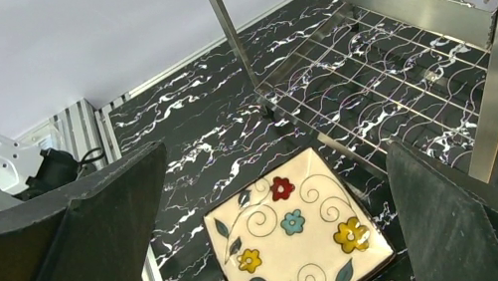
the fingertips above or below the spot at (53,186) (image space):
above
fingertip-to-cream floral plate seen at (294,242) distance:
43.3 centimeters
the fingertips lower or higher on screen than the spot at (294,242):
higher
